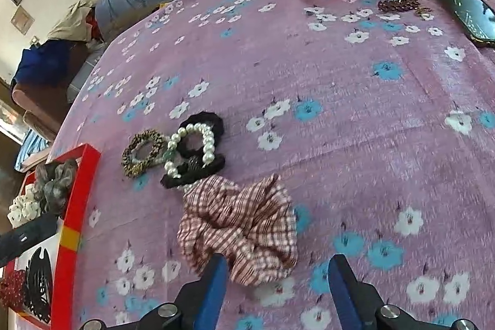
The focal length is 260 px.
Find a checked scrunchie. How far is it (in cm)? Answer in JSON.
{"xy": [239, 228], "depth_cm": 16.7}
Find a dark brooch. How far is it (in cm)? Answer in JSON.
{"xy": [404, 5], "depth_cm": 24.1}
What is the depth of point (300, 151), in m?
0.208
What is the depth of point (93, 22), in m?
1.354
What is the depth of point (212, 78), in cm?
29.2
